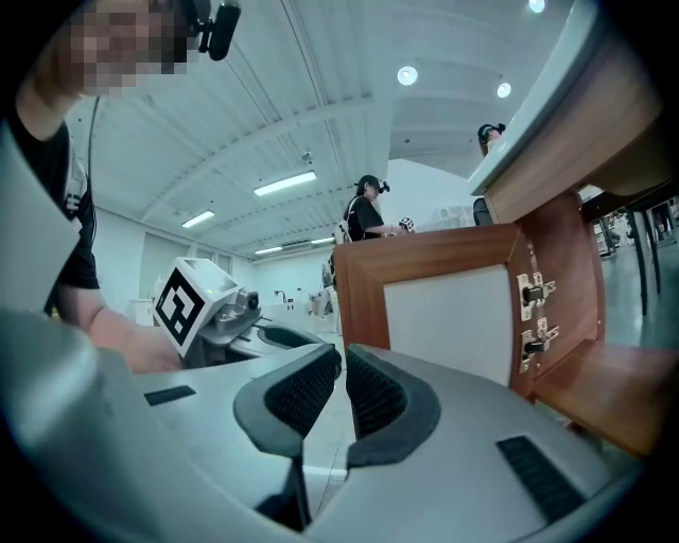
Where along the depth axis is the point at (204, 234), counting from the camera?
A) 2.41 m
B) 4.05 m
B)

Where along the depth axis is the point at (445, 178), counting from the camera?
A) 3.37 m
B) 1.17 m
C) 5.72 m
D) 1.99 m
A)

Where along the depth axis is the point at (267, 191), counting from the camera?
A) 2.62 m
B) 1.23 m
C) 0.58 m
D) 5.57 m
A)

